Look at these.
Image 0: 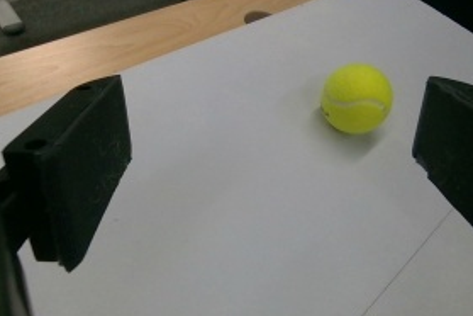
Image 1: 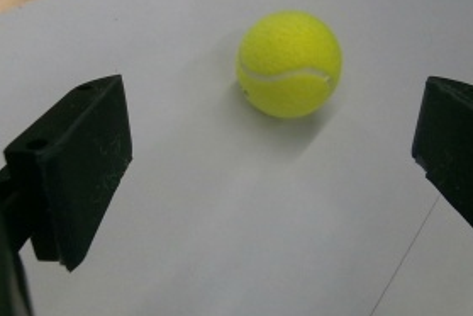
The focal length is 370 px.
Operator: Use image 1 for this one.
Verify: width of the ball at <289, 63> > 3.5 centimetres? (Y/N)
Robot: Y.
